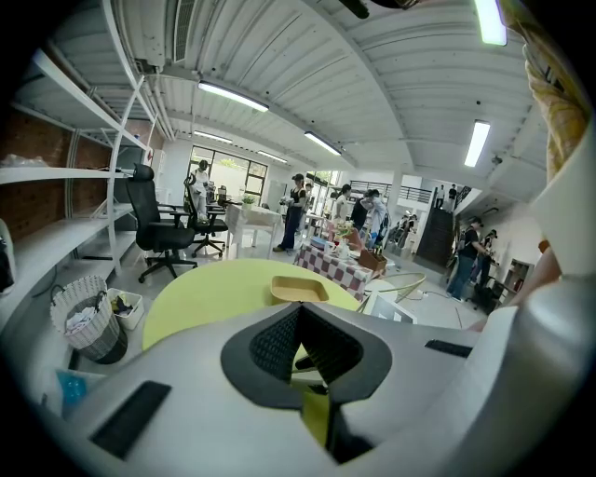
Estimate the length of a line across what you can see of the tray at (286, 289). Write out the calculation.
True size ≈ 17.1 cm
Opposite edges: (271, 289), (324, 289)
Size in pixels = 324 - 271 = 53 px
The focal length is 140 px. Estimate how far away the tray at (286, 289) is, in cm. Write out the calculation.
Depth = focal length × true size / size in pixels = 140 × 17.1 / 53 = 45.2 cm
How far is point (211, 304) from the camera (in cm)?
29.6
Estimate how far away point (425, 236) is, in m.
4.37
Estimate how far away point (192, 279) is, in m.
0.35
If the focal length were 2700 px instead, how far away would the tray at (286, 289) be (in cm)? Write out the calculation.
Depth = focal length × true size / size in pixels = 2700 × 17.1 / 53 = 871.1 cm
